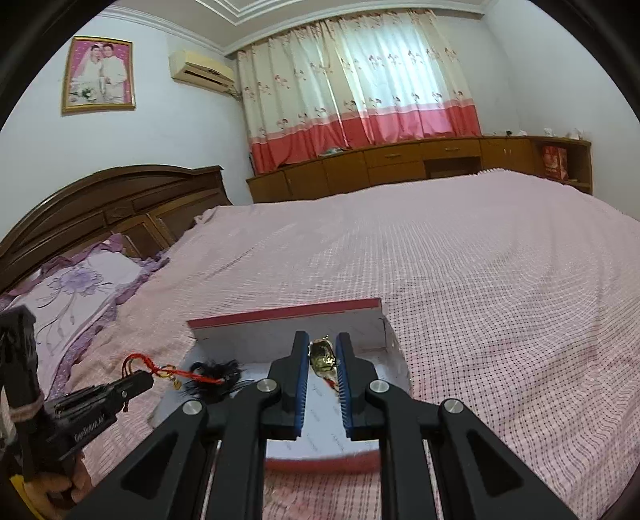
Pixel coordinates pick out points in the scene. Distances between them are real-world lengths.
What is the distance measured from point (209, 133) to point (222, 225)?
123.1cm

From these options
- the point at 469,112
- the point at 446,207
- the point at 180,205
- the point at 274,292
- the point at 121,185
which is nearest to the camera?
the point at 274,292

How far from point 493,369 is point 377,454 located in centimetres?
16.3

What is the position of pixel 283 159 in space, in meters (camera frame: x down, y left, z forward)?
(-1.195, 0.381, 2.247)

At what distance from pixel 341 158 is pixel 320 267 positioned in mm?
1812

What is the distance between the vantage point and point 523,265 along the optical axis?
330 millimetres

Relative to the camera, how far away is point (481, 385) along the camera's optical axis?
0.644 feet

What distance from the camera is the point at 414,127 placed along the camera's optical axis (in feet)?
6.643

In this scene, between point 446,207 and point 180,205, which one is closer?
point 446,207

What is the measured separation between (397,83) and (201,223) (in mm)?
2299

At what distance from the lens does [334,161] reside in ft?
6.681

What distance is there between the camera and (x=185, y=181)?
137.9cm

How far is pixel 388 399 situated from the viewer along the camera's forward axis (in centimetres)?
6.8

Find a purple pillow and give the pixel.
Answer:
(76, 287)

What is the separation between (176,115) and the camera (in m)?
1.279

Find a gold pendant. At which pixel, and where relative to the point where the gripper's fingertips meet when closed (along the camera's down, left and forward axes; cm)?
(323,354), offset (0.1, 0.0, -1.3)

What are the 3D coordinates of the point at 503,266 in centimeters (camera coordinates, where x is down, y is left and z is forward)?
(-2.1, -32.4, 34.7)

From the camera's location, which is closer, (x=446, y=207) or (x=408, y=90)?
(x=446, y=207)

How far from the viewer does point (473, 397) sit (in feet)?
0.622
